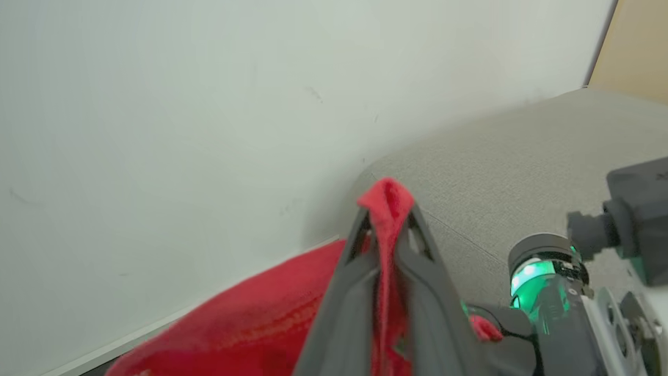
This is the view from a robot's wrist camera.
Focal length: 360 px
> The point at (500, 90) and the point at (38, 166): distance, in millimeters? No need to be exact. Reply in plain English.
Best guess: 1107mm.
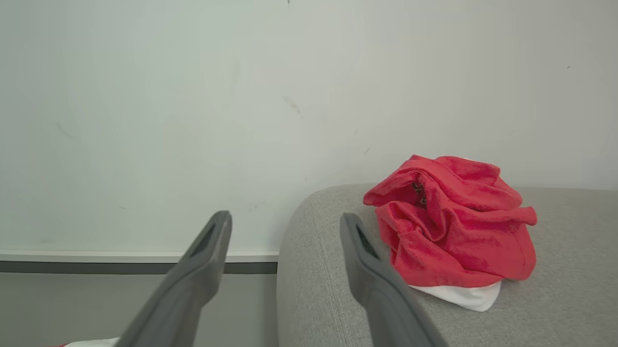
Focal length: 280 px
> The point at (409, 205) and the point at (237, 89): distance, in millimeters? No need to be exact. Reply in plain English.
Best guess: 368mm.
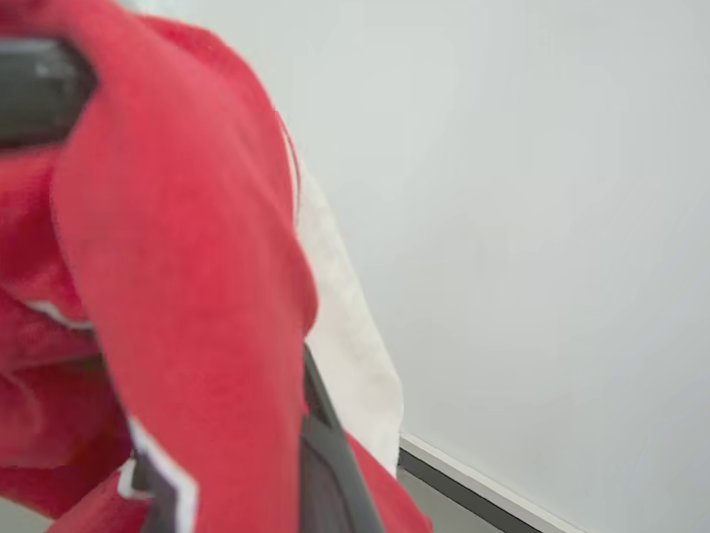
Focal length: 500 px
> The point at (445, 393) and the point at (423, 485): distance, in millimeters? No need to be exact. Reply in plain English.
Best guess: 164mm.
